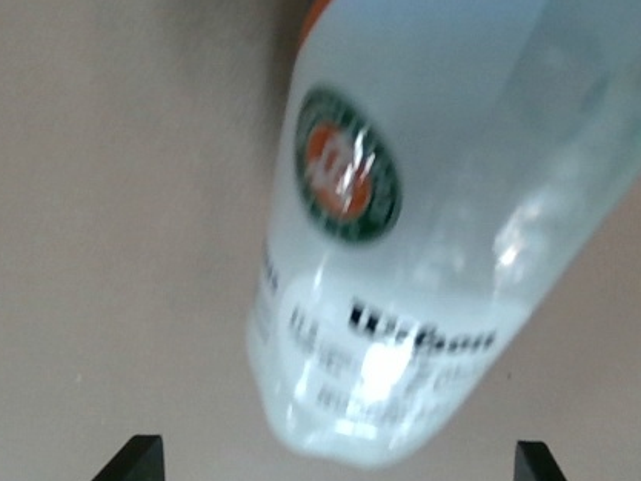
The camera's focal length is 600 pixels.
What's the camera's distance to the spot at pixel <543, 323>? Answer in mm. 232 mm
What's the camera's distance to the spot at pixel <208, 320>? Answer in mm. 261 mm
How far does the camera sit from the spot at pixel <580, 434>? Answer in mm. 290 mm
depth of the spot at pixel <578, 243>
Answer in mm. 111 mm
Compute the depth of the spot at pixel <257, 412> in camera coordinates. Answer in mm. 316 mm
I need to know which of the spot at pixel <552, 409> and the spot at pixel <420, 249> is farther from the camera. The spot at pixel <552, 409>
